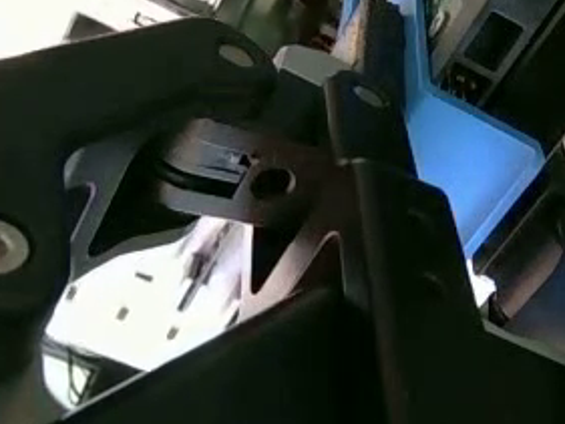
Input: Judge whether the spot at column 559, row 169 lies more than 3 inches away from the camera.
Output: Yes
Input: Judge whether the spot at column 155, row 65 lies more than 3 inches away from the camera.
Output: Yes
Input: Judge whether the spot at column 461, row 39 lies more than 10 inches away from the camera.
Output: No
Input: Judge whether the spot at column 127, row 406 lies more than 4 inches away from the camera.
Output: No
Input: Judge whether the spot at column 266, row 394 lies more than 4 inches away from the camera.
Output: No
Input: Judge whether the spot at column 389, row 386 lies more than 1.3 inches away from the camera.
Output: Yes
